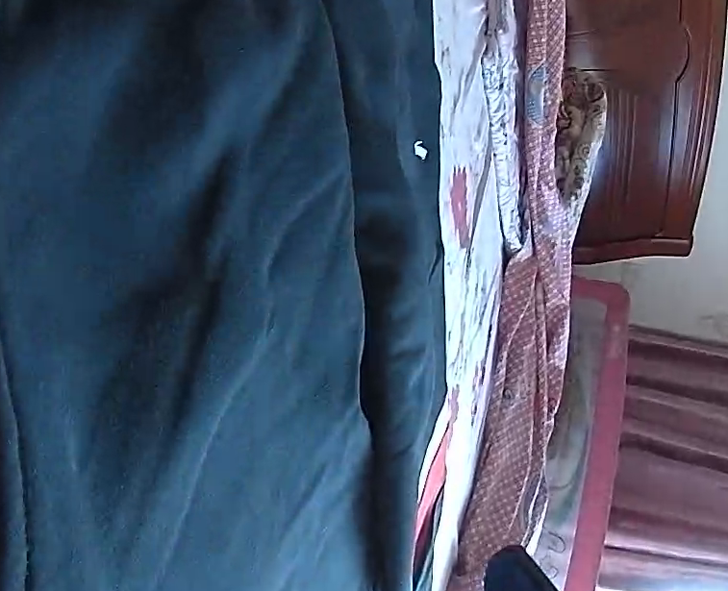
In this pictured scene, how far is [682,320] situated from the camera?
8.160 ft

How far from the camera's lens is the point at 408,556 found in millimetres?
332

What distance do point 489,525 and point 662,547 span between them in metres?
1.504

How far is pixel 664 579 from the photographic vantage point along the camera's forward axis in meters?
1.871

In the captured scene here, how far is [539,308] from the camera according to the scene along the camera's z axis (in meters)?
1.135

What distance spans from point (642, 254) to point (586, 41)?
0.922m

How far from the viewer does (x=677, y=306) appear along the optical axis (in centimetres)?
243.5

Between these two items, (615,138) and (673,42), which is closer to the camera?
(673,42)

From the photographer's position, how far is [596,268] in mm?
2251

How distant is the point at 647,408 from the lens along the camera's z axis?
2.378 m

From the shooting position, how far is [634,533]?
201.3 cm

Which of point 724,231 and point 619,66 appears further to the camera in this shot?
point 724,231

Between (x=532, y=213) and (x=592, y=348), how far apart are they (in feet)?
3.471

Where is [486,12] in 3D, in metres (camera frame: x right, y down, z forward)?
(0.188, -0.402, 0.761)

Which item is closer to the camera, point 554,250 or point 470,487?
point 470,487

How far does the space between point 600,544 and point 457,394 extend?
1200 mm

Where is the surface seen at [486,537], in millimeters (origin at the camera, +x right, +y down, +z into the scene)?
(218, 392, 920)

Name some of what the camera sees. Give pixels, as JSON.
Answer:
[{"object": "pants", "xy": [140, 274]}]
